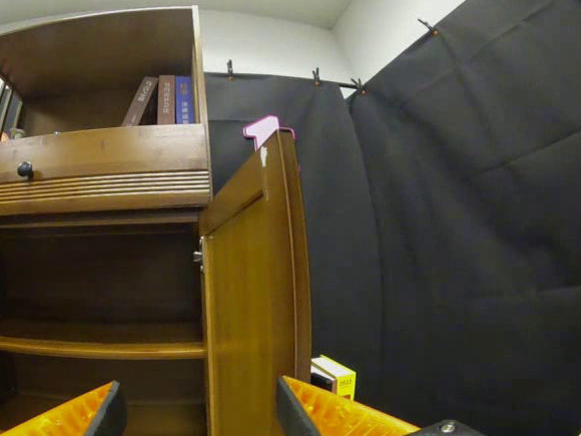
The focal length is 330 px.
1. Tell me: the spot at (x=173, y=260) or the spot at (x=262, y=127), which is nearer the camera?
the spot at (x=173, y=260)
2. How far back from the lens is the spot at (x=200, y=232)? Report lengths in centimeters.
roughly 48.3cm
3. Need the closer of the spot at (x=386, y=162) and the spot at (x=86, y=313) to the camera.
the spot at (x=86, y=313)
4. How far does the spot at (x=305, y=230) lie from the point of view of this shot? Report lengths in centimeters.
roughly 20.0cm
5. Find the distance between the spot at (x=28, y=192) and the camera. Report lengths in centimeters.
roughly 36.9cm
